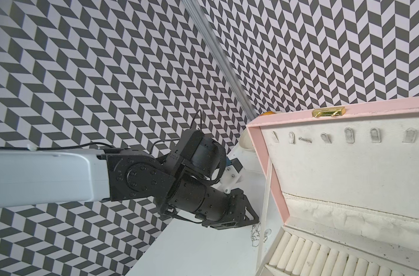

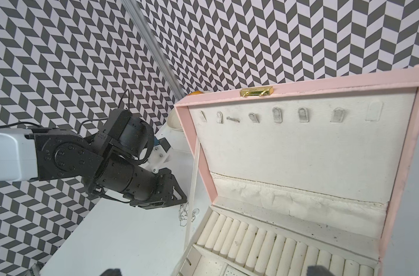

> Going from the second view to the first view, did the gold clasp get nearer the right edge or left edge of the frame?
Right edge.
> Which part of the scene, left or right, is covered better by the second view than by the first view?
Right.
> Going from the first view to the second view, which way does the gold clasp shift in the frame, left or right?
Left.
